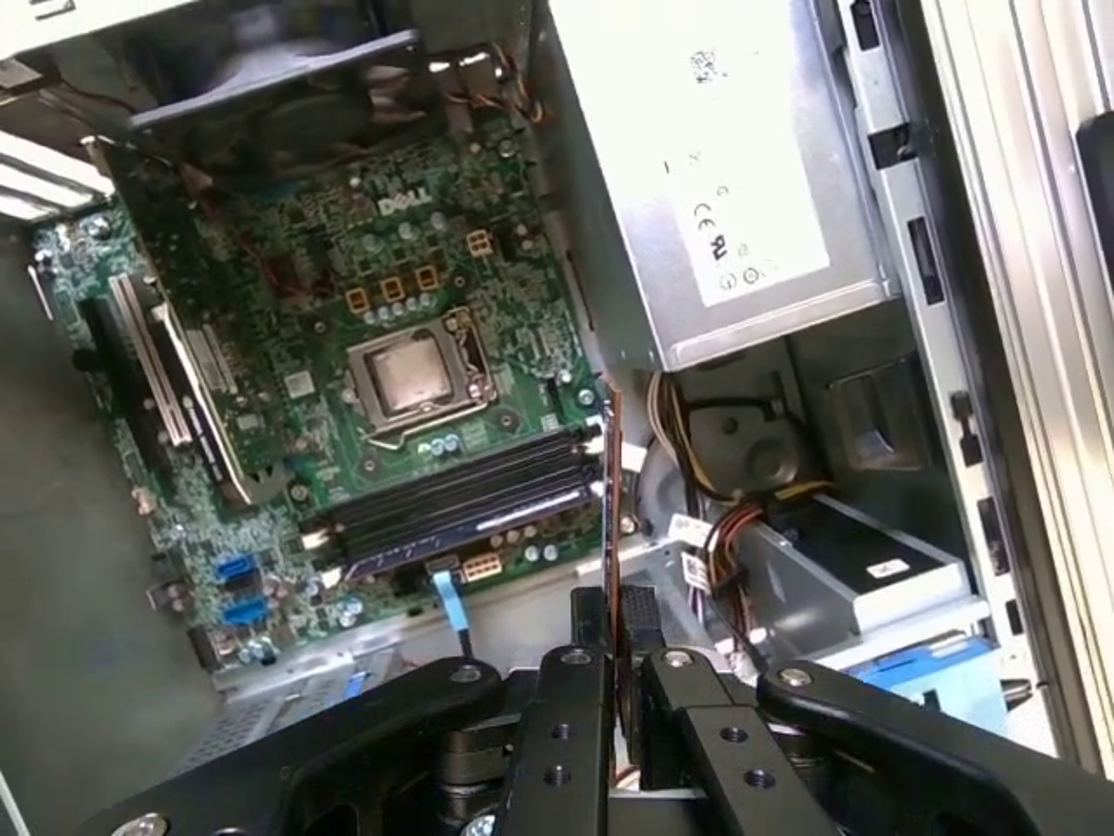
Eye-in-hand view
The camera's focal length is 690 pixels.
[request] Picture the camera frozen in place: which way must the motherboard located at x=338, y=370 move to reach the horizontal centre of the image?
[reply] right
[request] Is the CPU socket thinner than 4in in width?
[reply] Yes
